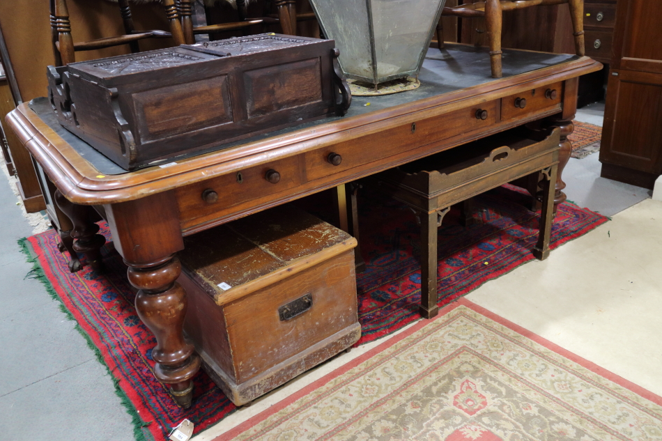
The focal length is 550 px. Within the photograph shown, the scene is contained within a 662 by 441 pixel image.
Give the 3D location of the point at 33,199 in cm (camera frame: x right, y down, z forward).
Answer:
(-173, -12, 319)

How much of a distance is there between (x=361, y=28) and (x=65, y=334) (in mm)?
1561

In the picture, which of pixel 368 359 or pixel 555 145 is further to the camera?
pixel 555 145

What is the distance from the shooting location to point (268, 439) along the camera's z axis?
1556 mm

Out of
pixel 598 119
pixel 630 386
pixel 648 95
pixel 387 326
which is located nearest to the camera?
pixel 630 386

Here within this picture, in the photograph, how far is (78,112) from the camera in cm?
154

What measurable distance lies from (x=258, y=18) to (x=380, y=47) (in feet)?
2.83

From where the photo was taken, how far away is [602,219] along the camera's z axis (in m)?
2.63

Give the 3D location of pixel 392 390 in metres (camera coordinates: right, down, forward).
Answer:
(0.19, 0.52, 1.70)

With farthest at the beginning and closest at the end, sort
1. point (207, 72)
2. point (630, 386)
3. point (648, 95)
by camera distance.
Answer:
point (648, 95) → point (630, 386) → point (207, 72)

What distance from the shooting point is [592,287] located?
214cm

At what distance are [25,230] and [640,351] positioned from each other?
294 centimetres

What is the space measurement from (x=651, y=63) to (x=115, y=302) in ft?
9.01

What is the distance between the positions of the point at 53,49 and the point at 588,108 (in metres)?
3.87

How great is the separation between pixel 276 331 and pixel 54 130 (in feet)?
3.07

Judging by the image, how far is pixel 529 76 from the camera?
2009 mm

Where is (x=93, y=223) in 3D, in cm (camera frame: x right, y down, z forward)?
(-104, 2, 241)

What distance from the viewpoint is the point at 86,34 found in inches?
87.0

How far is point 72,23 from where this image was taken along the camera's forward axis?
7.08 feet

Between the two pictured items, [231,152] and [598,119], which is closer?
[231,152]

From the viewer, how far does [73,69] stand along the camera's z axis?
1.48 meters

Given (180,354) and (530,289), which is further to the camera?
(530,289)

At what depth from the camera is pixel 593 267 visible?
2.27 metres
